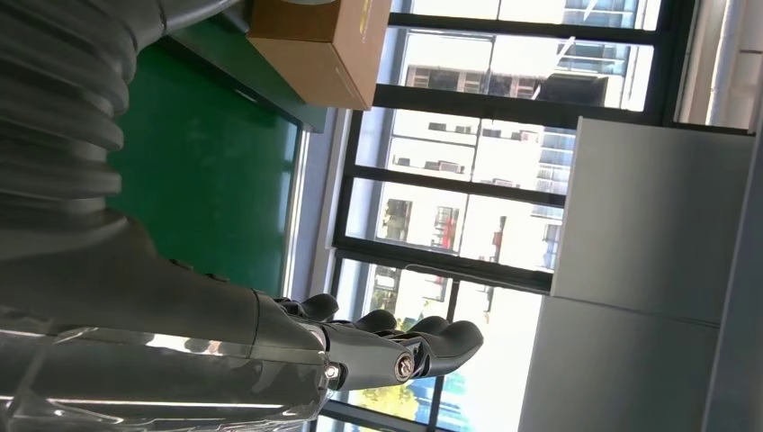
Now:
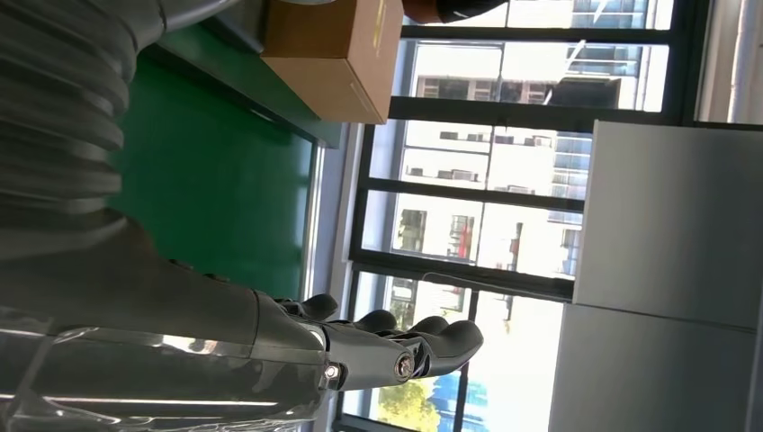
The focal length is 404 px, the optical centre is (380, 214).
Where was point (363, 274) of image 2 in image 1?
[346, 262]
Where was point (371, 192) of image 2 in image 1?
[356, 179]
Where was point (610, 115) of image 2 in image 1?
[595, 113]
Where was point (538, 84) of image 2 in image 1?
[526, 78]
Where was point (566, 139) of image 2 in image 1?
[552, 135]
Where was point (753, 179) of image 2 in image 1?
[727, 181]
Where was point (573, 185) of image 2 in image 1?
[557, 181]
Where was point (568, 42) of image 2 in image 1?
[558, 38]
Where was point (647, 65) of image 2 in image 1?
[634, 64]
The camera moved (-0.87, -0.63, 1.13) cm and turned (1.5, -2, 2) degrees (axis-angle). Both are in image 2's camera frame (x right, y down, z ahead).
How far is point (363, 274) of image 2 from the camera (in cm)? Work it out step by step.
Match in image 1: (346, 262)
Lens distortion: small
Without the rotation = (346, 262) rotated by (-1.5, 2, -2) degrees = (362, 274)
Disparity in x = 362 - 363 = -1 px, too small to triangulate
Depth by eye: about 311.0 cm
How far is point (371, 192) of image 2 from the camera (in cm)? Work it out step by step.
Match in image 1: (356, 179)
Lens distortion: small
Without the rotation = (356, 179) rotated by (-1.5, 2, -2) degrees = (369, 190)
Disparity in x = 369 - 371 = -2 px, too small to triangulate
Depth by eye: about 310.5 cm
